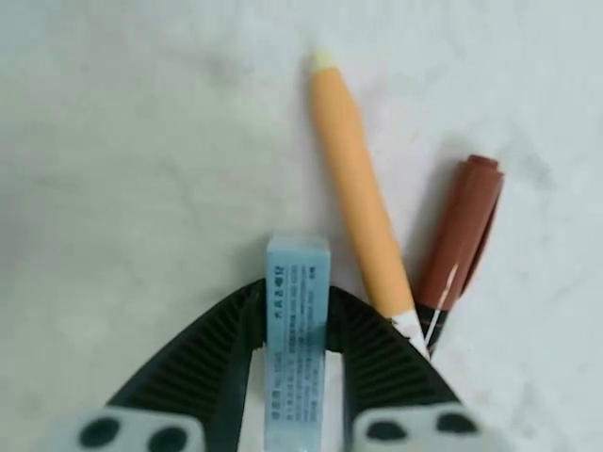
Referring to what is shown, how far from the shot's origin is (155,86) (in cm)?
12.2

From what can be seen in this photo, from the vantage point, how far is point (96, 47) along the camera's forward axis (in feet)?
0.39

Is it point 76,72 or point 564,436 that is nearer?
point 76,72

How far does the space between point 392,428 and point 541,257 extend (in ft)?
0.30

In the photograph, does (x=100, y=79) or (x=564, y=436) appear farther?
(x=564, y=436)

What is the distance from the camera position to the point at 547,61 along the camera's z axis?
124 millimetres

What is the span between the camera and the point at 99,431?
7.0 cm

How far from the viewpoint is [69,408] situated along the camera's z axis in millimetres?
144

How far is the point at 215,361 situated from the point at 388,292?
0.189ft

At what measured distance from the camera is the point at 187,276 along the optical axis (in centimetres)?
13.5

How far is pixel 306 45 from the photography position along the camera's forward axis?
12.1cm

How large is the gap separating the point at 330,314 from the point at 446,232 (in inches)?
1.73

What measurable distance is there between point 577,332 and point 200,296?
0.13m

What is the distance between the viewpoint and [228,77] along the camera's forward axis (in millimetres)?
122

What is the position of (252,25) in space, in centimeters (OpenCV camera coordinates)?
(-1.6, -5.6, 11.9)

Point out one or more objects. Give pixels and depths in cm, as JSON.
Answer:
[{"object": "light blue eraser", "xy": [297, 340], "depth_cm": 12.0}, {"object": "orange pencil", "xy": [358, 188], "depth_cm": 12.4}, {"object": "brown pen", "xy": [462, 236], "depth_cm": 12.7}]

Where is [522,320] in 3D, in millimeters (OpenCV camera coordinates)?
(71, 31, 142)
